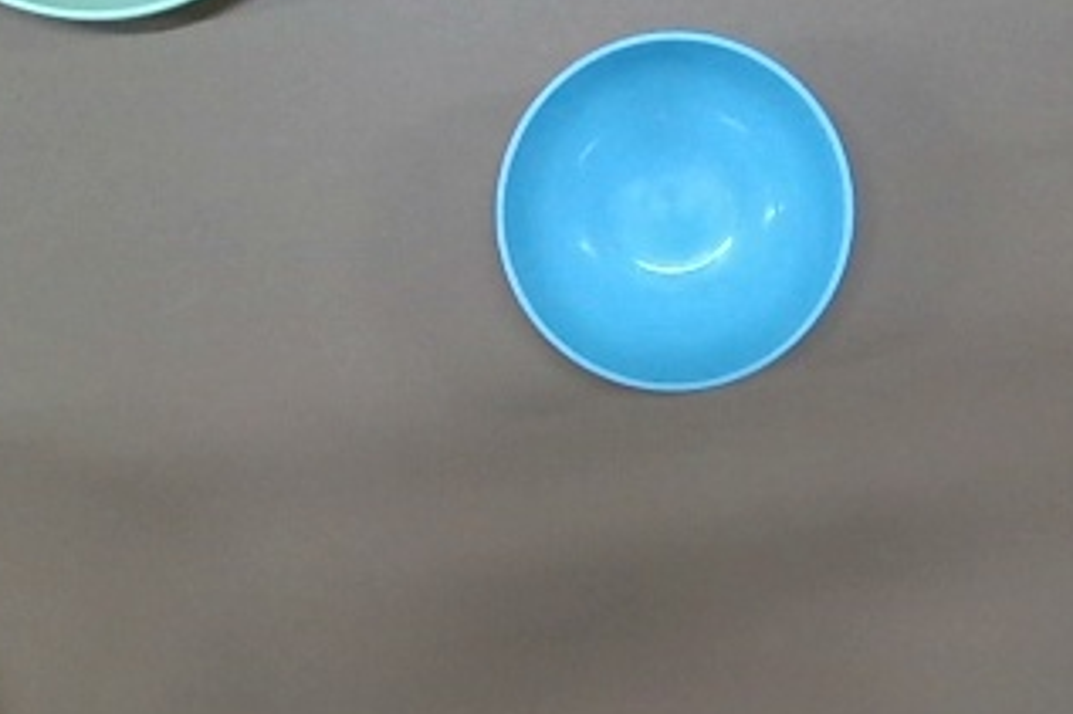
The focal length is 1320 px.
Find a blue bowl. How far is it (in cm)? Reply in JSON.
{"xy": [671, 194], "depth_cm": 53.6}
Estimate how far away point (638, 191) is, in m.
0.54
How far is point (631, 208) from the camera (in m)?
0.54
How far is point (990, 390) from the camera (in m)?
0.57
